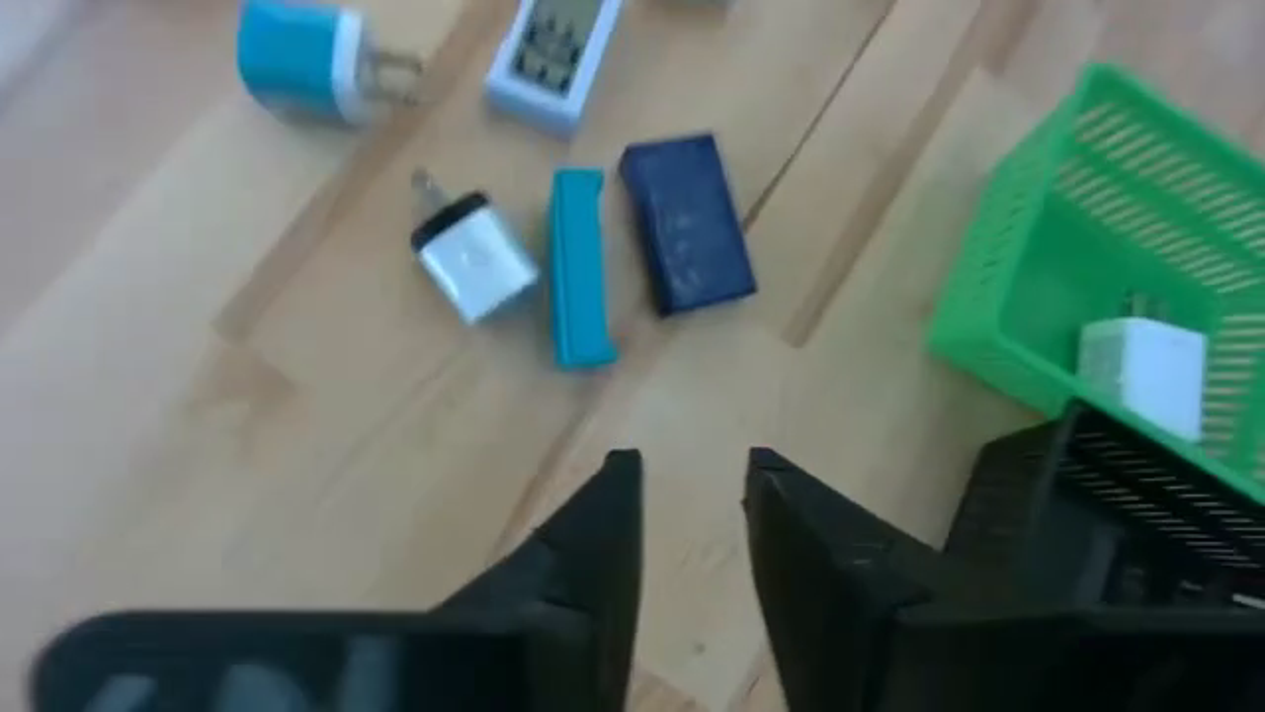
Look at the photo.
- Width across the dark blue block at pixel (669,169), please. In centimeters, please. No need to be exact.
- 3 centimeters
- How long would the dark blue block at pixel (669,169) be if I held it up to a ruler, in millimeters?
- 60 millimeters
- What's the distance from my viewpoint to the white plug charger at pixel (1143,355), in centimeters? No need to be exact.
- 24 centimeters
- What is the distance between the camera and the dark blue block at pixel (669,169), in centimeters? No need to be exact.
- 23 centimeters
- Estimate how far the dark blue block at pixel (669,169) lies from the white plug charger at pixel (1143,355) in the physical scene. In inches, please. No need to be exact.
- 8 inches
